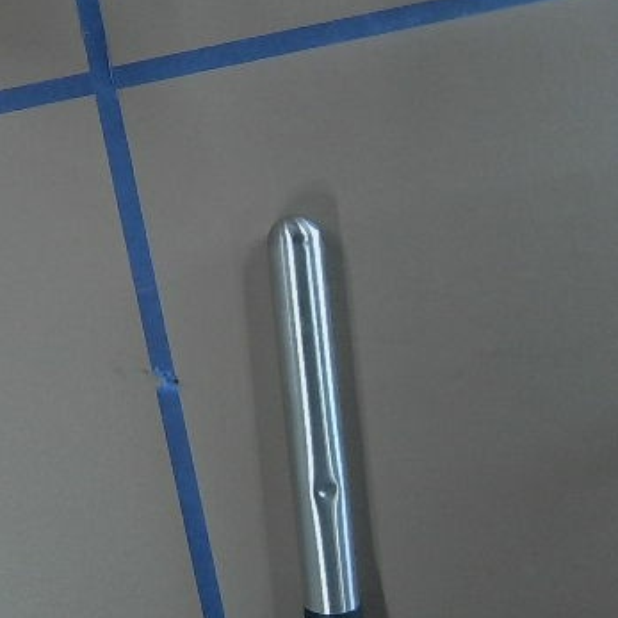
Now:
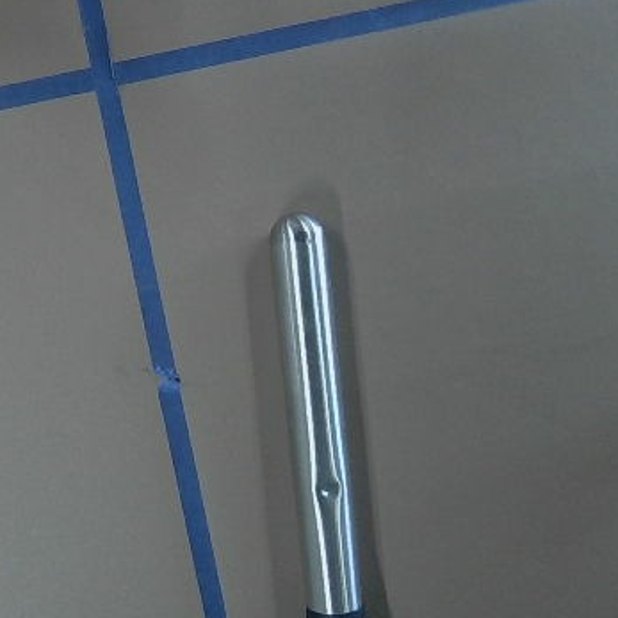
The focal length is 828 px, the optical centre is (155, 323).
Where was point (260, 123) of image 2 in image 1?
[258, 127]
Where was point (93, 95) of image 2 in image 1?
[92, 98]
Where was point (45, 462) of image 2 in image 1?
[44, 463]
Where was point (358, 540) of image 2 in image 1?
[356, 540]
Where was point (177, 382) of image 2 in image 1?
[175, 383]
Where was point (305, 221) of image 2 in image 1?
[302, 224]
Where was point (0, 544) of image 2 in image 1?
[0, 544]
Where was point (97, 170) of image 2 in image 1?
[95, 173]
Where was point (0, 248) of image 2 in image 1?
[0, 250]
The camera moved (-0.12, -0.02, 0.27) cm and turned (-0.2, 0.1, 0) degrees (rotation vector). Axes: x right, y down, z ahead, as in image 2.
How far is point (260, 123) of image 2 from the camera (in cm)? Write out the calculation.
Match in image 1: (258, 127)
Lens distortion: small
Without the rotation = (258, 127) rotated by (0.2, -0.1, 0) degrees = (257, 124)
Shift in x = 257 - 260 = -3 px, too small to triangulate
Estimated depth ~ 36.1 cm
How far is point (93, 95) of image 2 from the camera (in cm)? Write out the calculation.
Match in image 1: (92, 98)
Lens distortion: small
Without the rotation = (92, 98) rotated by (0.2, -0.1, 0) degrees = (90, 95)
Shift in x = 90 - 93 = -3 px, too small to triangulate
Estimated depth ~ 36.0 cm
